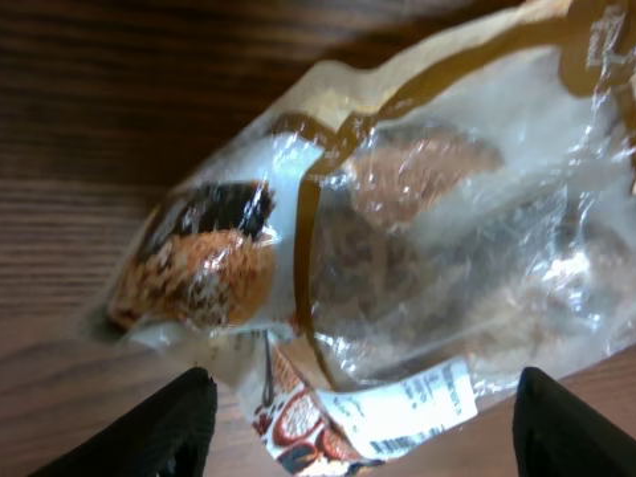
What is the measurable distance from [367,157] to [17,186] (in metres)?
0.077

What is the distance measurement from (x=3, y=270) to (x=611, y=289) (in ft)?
0.512

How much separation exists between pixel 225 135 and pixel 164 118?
0.013 meters

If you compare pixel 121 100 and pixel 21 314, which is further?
pixel 21 314

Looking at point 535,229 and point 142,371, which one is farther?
point 142,371

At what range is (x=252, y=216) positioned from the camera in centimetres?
8.4

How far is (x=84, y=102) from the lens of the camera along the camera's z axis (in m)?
0.091

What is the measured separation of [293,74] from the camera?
9.3 centimetres

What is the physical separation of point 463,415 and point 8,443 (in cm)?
14.7

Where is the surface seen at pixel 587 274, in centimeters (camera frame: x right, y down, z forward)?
(7.1, 1.0, 10.7)

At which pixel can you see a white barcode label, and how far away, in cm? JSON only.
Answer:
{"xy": [416, 406], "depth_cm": 11.4}

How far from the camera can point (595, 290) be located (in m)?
0.108

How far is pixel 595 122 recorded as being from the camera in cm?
8.8

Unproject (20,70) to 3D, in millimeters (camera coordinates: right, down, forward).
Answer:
(-56, -32, 87)

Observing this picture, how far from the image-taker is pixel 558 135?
0.089m

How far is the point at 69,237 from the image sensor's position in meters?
0.109

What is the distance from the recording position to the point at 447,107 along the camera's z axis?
83 millimetres
